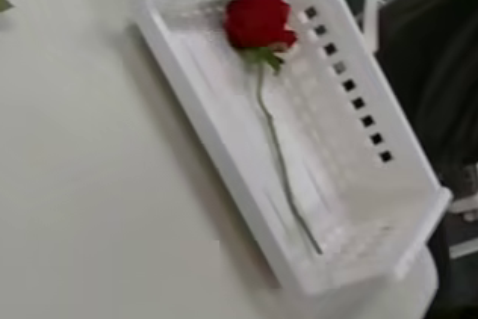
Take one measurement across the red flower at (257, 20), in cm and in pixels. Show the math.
Real size: about 7.5 cm
Edge pixels: (224, 27), (288, 14)
Size in the image = sqrt((288 - 224)^2 + (27 - 14)^2) = 65 px
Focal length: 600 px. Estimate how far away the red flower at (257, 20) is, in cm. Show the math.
Depth = focal length * real size / size in the image = 600 * 7.5 / 65 = 69.2 cm
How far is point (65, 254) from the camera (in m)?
0.44
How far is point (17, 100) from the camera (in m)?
0.45
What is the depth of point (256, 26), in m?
0.69
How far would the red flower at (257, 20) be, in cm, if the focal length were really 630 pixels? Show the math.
Depth = focal length * real size / size in the image = 630 * 7.5 / 65 = 72.7 cm
